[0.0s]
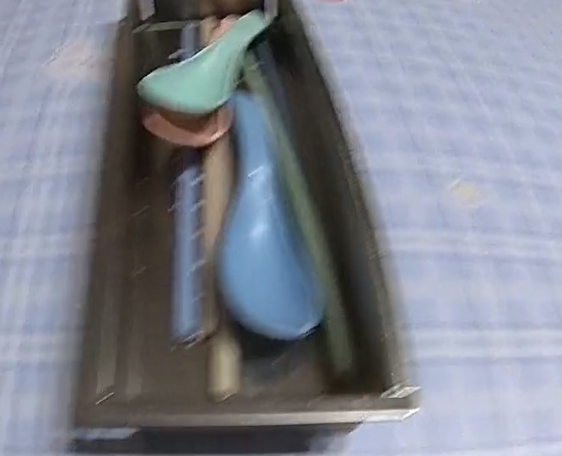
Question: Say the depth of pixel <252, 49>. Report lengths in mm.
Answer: roughly 297 millimetres

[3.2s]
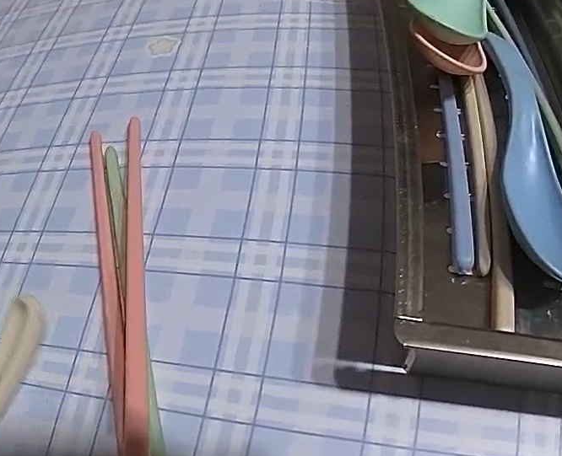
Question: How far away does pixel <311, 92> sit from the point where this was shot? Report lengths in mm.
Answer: roughly 233 millimetres

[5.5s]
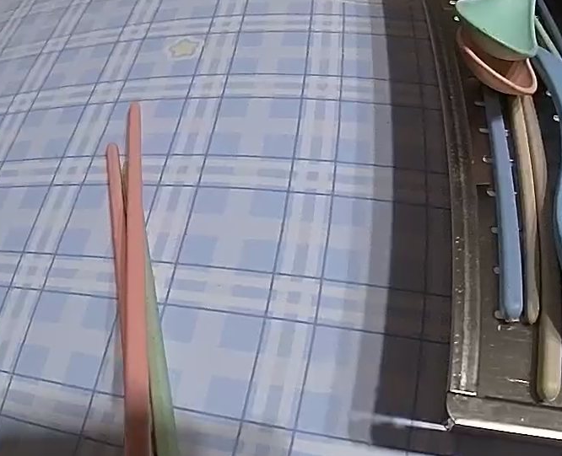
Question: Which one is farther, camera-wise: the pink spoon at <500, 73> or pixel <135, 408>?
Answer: the pink spoon at <500, 73>

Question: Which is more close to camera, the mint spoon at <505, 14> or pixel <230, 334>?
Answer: pixel <230, 334>

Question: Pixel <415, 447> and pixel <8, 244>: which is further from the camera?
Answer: pixel <8, 244>

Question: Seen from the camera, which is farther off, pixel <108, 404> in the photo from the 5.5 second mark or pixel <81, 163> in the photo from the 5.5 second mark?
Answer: pixel <81, 163> in the photo from the 5.5 second mark

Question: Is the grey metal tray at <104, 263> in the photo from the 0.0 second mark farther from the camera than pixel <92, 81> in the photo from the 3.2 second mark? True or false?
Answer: false

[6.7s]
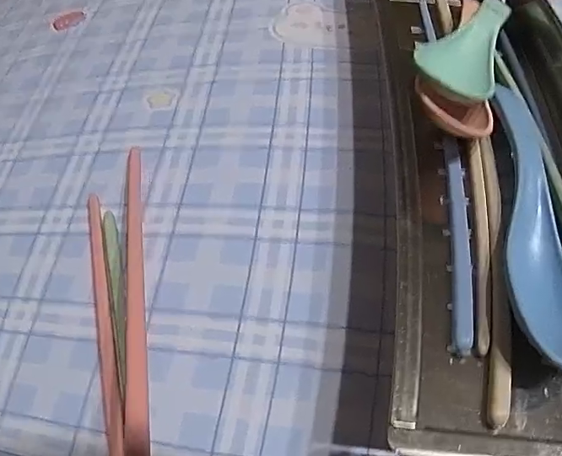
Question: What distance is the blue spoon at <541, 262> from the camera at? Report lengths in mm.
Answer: roughly 173 millimetres

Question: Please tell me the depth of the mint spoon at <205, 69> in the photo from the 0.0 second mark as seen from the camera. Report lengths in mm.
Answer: roughly 252 millimetres

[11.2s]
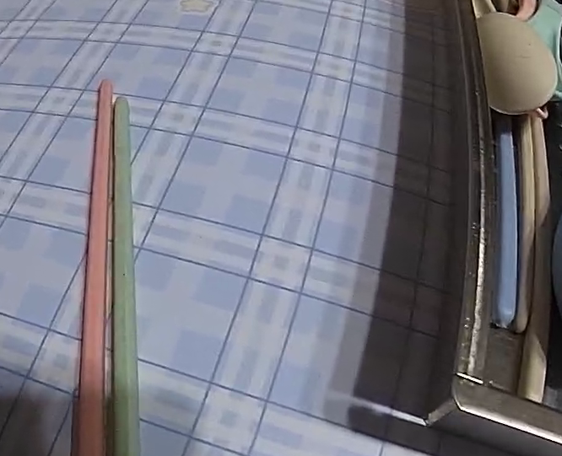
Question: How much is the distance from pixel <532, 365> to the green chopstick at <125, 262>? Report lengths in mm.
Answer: roughly 129 millimetres

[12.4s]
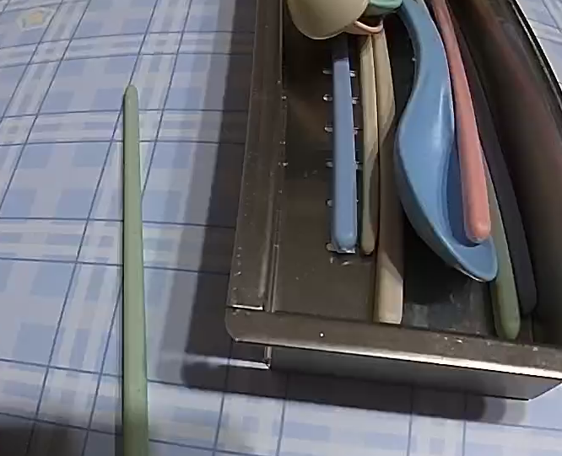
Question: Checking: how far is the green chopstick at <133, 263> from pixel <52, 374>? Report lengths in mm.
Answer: roughly 41 millimetres

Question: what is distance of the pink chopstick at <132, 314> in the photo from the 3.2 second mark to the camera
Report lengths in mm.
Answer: roughly 171 millimetres

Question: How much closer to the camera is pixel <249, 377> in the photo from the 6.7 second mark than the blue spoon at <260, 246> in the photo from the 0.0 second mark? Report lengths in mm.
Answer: 28 millimetres

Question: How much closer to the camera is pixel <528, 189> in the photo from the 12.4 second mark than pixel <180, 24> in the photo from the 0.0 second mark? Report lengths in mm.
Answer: 170 millimetres

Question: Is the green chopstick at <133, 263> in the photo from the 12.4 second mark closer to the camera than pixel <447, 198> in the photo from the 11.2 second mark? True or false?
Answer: true

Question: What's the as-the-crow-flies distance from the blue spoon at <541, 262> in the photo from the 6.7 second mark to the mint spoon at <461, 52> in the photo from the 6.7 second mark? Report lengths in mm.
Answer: roughly 103 millimetres

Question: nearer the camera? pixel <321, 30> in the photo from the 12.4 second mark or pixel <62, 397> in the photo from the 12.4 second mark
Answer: pixel <62, 397> in the photo from the 12.4 second mark

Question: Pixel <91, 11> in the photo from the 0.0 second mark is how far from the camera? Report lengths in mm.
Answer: roughly 345 millimetres

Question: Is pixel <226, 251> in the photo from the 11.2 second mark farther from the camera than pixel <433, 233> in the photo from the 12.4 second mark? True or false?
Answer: true

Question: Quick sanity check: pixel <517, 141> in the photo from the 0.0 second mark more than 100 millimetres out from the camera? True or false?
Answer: true

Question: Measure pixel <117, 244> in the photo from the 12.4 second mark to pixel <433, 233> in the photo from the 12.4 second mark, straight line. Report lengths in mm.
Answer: roughly 93 millimetres

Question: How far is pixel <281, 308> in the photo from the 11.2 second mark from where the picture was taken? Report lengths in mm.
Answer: roughly 151 millimetres

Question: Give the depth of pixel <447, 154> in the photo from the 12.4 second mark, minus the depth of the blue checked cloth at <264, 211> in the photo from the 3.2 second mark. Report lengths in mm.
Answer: -35 millimetres

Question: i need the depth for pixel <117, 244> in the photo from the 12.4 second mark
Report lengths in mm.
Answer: roughly 155 millimetres

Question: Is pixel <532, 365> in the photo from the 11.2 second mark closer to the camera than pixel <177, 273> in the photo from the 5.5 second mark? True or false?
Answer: true

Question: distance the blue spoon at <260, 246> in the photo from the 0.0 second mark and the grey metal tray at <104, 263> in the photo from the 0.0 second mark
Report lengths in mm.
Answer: roughly 64 millimetres

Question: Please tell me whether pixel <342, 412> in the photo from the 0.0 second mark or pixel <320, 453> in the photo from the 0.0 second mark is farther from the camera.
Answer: pixel <320, 453> in the photo from the 0.0 second mark

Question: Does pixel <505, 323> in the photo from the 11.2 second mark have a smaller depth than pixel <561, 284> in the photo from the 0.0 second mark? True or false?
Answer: true

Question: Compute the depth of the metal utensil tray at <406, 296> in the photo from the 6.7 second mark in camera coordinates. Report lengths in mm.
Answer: roughly 140 millimetres

